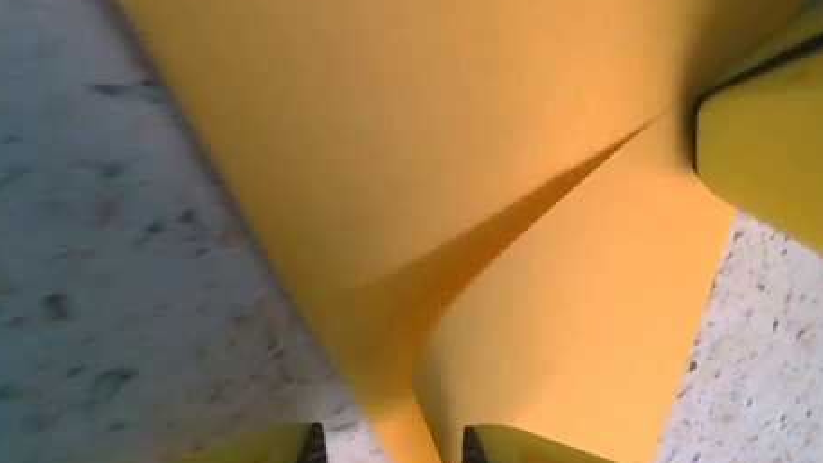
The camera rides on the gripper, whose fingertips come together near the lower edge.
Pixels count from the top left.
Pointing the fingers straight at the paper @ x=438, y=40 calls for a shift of 5 millimetres right and 50 millimetres up.
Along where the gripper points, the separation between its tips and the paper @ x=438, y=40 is 23 millimetres.
